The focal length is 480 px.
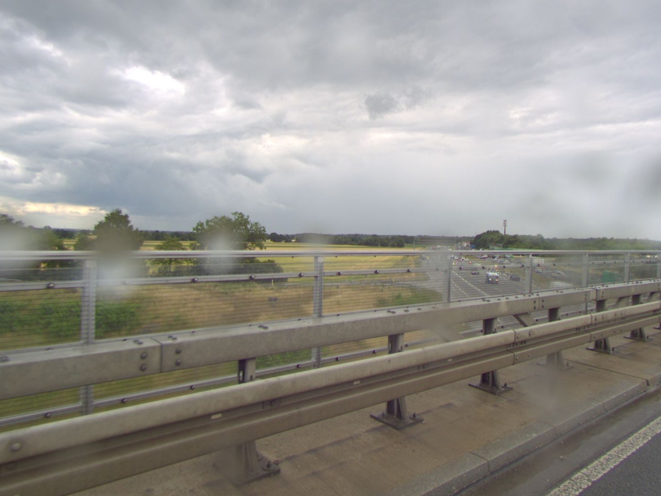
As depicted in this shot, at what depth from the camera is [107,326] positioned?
6063cm

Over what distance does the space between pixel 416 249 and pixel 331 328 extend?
46070 mm

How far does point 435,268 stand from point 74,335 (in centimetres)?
6415

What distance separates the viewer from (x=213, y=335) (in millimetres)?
51791

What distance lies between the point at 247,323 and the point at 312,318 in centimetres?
768

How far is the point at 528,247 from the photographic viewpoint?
23.0 ft

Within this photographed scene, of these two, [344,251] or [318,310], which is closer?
[344,251]

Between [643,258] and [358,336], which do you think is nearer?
[643,258]

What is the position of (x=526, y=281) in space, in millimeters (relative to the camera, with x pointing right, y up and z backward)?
(2805, -456, -6881)

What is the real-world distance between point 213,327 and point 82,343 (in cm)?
1531

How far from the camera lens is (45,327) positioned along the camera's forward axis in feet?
205

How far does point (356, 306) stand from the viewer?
66846 mm

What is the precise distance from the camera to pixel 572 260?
792 cm

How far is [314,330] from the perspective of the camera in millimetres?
45694

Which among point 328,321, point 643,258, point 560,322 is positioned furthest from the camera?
point 328,321

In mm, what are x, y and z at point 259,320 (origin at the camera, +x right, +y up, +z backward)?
(-7866, -7702, -54020)

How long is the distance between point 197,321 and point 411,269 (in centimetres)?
5409

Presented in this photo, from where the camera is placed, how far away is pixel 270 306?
66.6m

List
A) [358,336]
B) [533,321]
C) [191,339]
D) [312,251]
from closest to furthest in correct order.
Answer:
[312,251] < [533,321] < [358,336] < [191,339]

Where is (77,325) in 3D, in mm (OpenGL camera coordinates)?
(-32160, -9464, -62201)

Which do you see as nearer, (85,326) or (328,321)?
(328,321)

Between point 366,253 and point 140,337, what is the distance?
187 ft

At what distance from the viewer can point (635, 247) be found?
9.75 metres
